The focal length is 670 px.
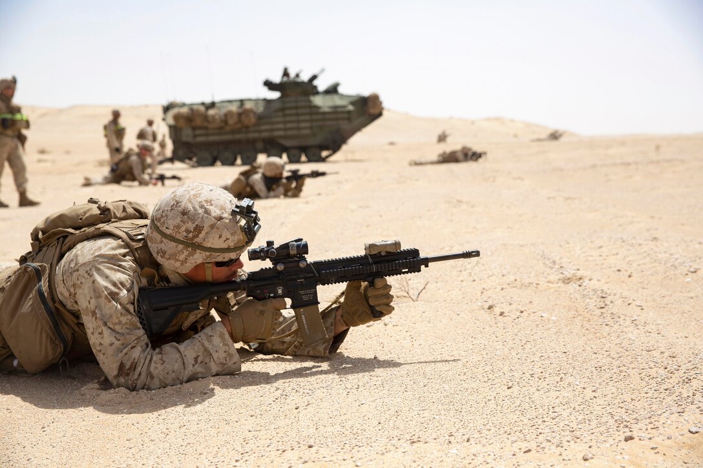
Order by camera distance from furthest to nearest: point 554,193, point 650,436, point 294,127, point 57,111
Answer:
point 57,111, point 294,127, point 554,193, point 650,436

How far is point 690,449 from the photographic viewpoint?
8.02ft

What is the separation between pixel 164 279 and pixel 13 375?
1061mm

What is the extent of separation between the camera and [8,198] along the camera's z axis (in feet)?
46.4

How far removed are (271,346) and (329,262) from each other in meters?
0.74

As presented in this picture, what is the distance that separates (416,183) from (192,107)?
13020mm

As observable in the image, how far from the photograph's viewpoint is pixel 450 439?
8.77ft

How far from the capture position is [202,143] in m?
24.6

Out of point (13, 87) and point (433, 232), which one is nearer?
point (433, 232)

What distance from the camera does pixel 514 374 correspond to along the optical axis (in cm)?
344

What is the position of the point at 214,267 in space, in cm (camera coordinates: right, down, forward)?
(-73, 18, 357)

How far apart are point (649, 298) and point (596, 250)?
179cm

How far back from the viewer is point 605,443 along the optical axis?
8.36 feet

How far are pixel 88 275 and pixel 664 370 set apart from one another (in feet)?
9.45

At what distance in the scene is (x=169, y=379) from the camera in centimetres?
341

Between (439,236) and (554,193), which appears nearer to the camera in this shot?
(439,236)

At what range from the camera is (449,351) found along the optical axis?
13.0 ft

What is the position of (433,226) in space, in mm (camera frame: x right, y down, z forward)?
(1002, -87, 8180)

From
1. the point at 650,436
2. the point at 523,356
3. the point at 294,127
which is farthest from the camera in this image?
the point at 294,127

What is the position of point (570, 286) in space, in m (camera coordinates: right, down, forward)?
(1.74, 0.42, 5.28)

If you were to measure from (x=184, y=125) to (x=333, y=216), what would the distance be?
52.8 ft

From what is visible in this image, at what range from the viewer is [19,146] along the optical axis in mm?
12094

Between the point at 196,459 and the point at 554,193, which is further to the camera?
the point at 554,193
